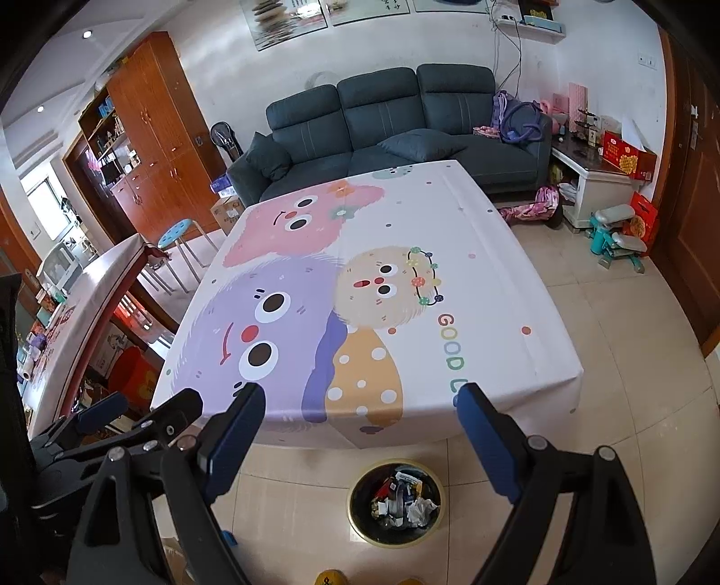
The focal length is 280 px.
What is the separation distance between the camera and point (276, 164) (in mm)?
1628

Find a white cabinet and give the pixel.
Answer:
(599,189)

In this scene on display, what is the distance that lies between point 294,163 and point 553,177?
6.184 feet

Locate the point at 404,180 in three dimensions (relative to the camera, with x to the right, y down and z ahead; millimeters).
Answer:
(107, -318, 619)

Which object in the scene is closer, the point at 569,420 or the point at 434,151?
the point at 569,420

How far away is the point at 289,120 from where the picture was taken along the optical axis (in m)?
1.649

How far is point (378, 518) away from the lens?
1.992 ft

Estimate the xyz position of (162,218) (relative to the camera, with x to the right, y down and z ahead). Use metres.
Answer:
(-2.090, -0.969, 2.224)

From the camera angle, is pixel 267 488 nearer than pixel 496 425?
No

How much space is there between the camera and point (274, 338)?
1.262 feet

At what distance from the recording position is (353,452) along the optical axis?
85.2 cm

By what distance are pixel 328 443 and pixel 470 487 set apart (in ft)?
1.945

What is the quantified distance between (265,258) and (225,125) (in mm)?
2237

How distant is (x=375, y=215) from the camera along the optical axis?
1.761ft

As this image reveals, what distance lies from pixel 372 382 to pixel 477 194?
45.6cm

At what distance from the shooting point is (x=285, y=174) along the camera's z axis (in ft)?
5.597

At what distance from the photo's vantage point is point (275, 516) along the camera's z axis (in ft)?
2.418

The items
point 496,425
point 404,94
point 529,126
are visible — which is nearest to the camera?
point 496,425
